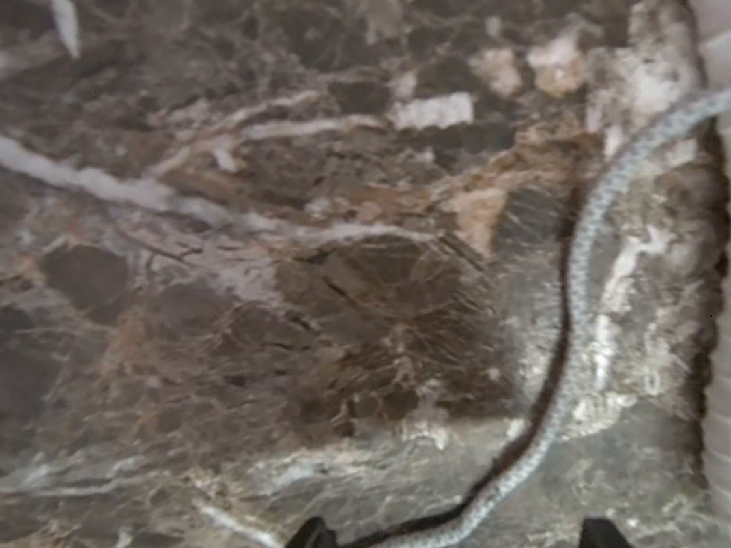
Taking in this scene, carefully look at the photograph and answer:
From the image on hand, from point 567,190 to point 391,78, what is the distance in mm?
44

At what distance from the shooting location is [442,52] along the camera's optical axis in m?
0.092

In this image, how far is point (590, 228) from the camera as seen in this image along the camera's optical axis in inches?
3.91

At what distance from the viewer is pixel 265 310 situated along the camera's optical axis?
0.109 meters

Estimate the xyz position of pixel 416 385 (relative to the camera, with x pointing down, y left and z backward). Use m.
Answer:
(0.026, -0.013, -0.112)

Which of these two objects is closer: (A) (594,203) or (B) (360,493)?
(A) (594,203)

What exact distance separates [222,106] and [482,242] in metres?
0.059

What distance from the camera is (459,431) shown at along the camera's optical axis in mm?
115

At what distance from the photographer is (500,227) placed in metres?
0.101

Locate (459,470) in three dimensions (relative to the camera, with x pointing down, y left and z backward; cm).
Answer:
(4.9, -2.5, -11.8)

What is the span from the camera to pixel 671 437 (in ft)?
0.371

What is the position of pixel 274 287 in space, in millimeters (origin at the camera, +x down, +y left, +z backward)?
(3, 19, -107)

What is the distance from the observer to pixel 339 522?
0.406 ft

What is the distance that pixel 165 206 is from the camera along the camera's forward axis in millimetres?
104

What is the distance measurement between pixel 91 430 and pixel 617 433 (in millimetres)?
129

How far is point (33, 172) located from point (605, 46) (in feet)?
0.384

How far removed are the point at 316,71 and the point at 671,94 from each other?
76 millimetres

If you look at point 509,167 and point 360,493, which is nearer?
point 509,167

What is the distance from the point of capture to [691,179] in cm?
9.5

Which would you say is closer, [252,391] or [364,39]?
[364,39]

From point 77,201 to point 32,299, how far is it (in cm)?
2.3
